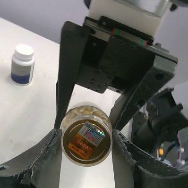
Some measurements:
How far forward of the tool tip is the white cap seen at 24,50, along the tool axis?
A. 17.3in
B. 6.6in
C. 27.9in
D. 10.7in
D. 10.7in
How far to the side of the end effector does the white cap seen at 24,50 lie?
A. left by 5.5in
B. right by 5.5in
A. left by 5.5in
